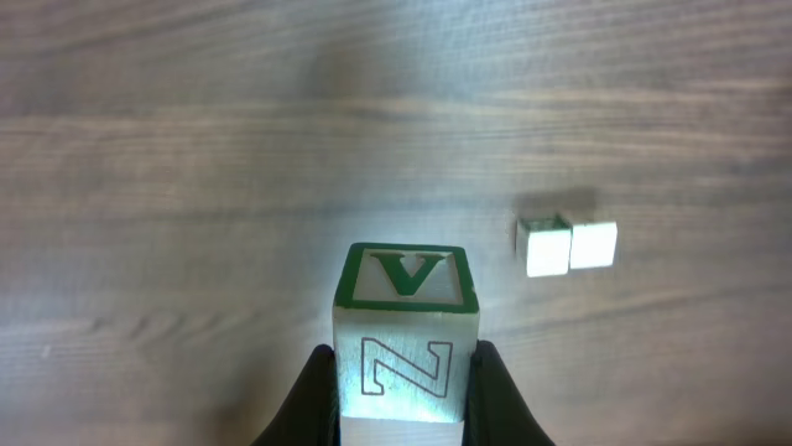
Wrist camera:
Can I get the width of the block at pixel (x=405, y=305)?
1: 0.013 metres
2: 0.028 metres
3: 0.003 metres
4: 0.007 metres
2: 0.028 metres

